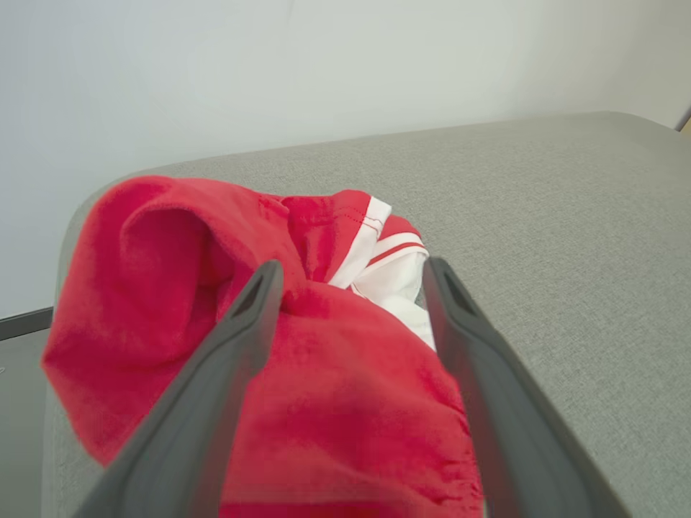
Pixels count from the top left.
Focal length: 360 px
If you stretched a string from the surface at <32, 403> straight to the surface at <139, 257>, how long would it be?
Just about 51.3 centimetres.
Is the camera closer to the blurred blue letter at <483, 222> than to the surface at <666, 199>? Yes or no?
I can't find the blurred blue letter in this picture.
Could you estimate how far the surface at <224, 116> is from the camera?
Depth: 46.7 centimetres.
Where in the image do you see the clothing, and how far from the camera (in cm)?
<160, 303>, 13.8 centimetres
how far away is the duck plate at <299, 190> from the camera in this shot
I can't answer that: there isn't a duck plate in the photo.
